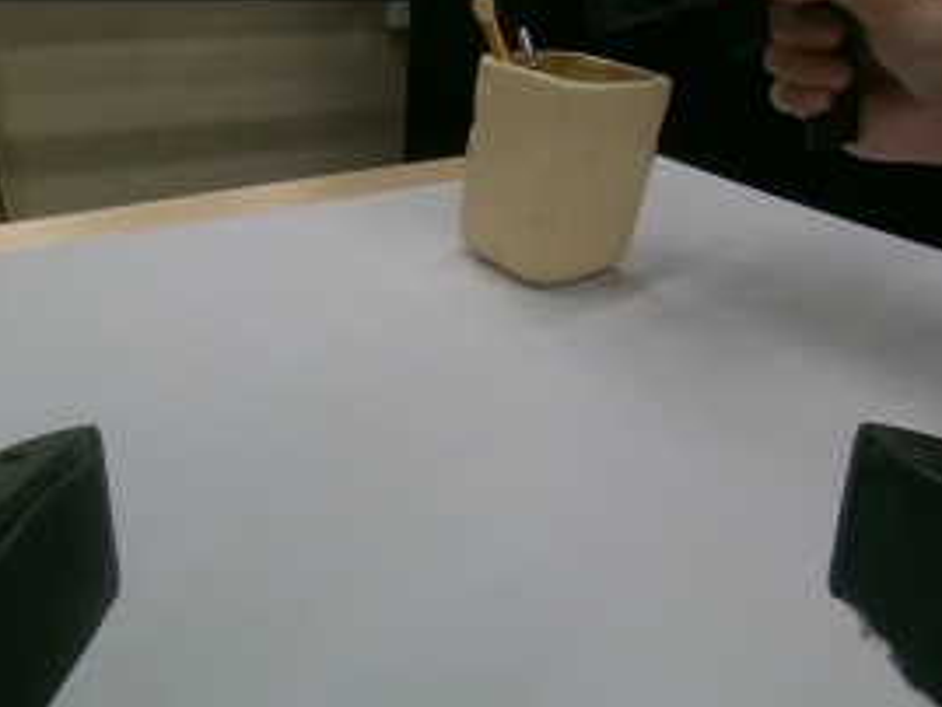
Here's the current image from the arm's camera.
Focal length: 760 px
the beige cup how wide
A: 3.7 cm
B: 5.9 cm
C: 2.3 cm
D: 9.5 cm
D: 9.5 cm
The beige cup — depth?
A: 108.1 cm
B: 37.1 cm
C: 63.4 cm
B: 37.1 cm
